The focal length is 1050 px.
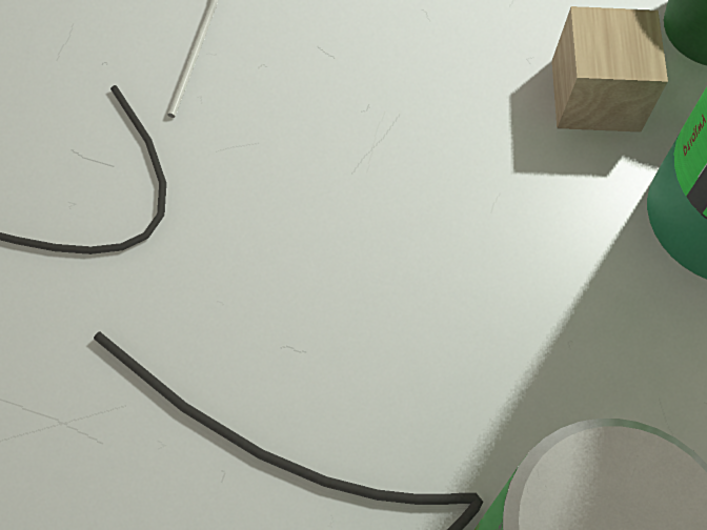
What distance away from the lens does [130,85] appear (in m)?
0.520

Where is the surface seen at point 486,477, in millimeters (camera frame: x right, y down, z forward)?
(56, 89, 441)

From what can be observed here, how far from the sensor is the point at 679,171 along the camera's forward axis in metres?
0.462

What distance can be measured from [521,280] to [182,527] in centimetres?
18.6

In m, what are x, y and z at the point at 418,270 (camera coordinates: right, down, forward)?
(0.030, 0.003, 0.482)

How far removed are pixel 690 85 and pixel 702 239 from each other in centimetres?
10.7

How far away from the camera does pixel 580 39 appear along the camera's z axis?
494mm

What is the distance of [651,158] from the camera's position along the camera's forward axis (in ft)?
1.693

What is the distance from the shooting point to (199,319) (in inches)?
18.35

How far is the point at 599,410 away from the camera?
17.98 inches

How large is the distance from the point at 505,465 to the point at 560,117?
6.91 inches

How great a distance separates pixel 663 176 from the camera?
483mm

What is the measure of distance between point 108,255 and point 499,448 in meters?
0.195

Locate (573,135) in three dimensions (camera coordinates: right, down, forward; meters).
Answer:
(0.108, -0.064, 0.520)

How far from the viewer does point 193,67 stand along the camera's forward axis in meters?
0.524

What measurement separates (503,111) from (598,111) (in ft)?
0.151

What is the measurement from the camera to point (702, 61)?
541 mm
